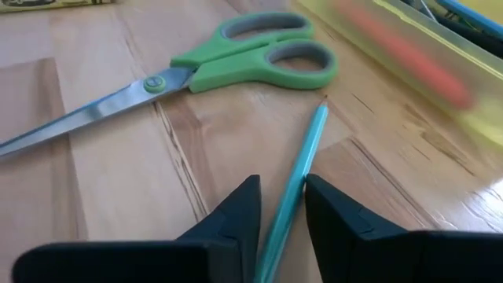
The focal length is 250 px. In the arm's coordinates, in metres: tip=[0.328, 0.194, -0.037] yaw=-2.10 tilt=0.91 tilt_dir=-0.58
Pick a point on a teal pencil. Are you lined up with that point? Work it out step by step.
Teal pencil: pixel (302, 160)
Spot straight below the gripper: (281, 185)
Offset right in the image ≈ 0.010 m
Offset up in the image ≈ 0.009 m
Image right, in the arm's axes = (cos(yaw), sin(yaw)) = (cos(-2.10), sin(-2.10)) = (-0.505, -0.863)
Image up, in the arm's axes = (-sin(yaw), cos(yaw)) = (0.863, -0.505)
Move = offset right × image right + offset up × image up = 0.010 × (-0.505, -0.863) + 0.009 × (0.863, -0.505) = (0.003, -0.013) m
New position = tip + move = (0.328, 0.194) + (0.003, -0.013) = (0.331, 0.181) m
Length of the move = √(0.003² + (-0.013)²) = 0.013 m
Lined up (within 0.02 m)? 0.013 < 0.02, so yes
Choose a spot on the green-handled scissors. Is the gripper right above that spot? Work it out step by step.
Green-handled scissors: pixel (235, 64)
Spot straight below the gripper: (281, 185)
Offset right in the image ≈ -0.022 m
Offset up in the image ≈ 0.068 m
Image right, in the arm's axes = (cos(yaw), sin(yaw)) = (cos(-2.10), sin(-2.10)) = (-0.505, -0.863)
Image up, in the arm's axes = (-sin(yaw), cos(yaw)) = (0.863, -0.505)
Move = offset right × image right + offset up × image up = -0.022 × (-0.505, -0.863) + 0.068 × (0.863, -0.505) = (0.070, -0.015) m
New position = tip + move = (0.328, 0.194) + (0.070, -0.015) = (0.398, 0.179) m
Length of the move = √(0.070² + (-0.015)²) = 0.072 m
Lined up (within 0.02 m)? 0.072 ≥ 0.02, so no
